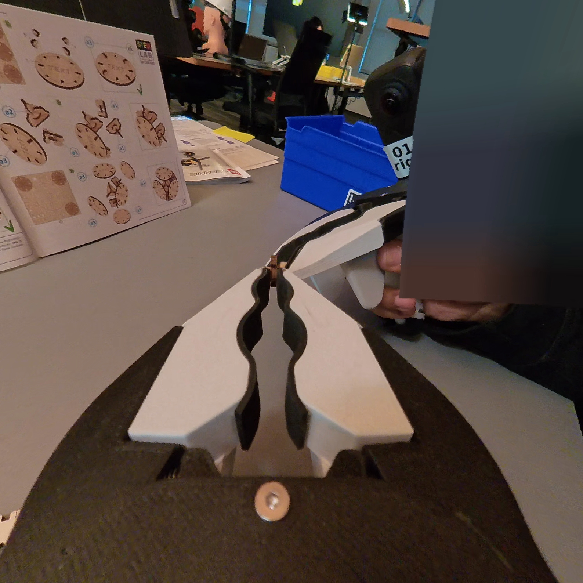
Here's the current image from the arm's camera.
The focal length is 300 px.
viewer distance to the open booklet near (39,119): 228 mm
range offset the blue bin near (329,161) behind the grey table near (78,329): 224 mm
proximity winner point (391,93) vs point (190,321): point (190,321)
distance between point (446,350) and the blue bin near (329,161): 292 mm
point (134,425) vs point (217,81) farther: point (217,81)
point (391,187) camera range: 246 mm
point (22,128) observed depth: 220 mm
